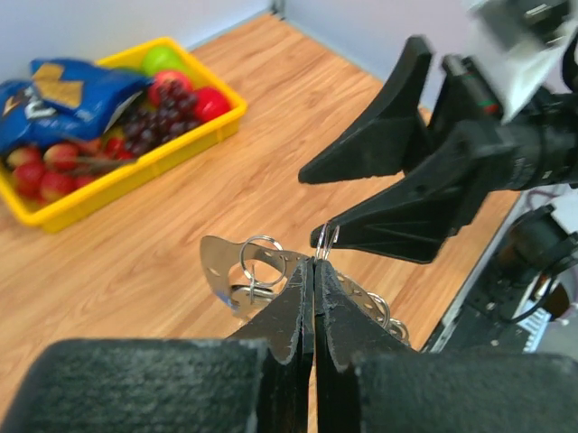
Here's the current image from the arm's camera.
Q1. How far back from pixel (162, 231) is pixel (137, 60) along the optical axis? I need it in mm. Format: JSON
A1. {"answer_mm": 137}

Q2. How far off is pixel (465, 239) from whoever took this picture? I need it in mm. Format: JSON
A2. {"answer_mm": 633}

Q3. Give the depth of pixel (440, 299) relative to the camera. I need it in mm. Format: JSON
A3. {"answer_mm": 571}

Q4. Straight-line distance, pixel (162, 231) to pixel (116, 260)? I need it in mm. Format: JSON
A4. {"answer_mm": 74}

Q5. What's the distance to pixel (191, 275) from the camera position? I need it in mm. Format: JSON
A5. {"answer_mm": 564}

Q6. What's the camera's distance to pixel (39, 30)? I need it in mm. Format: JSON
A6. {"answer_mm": 627}

